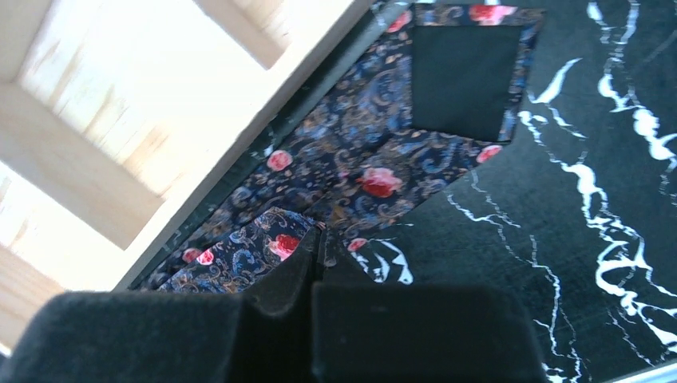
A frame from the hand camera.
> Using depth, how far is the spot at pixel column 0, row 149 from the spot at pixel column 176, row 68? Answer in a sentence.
They're about 0.081 m apart.
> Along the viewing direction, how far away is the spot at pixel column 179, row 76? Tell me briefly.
Around 0.167 m.
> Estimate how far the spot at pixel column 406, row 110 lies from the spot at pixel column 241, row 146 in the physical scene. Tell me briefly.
Close to 0.078 m.
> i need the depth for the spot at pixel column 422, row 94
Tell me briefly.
Looks like 0.158 m.
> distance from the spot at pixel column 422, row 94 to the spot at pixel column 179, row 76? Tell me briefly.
roughly 0.117 m
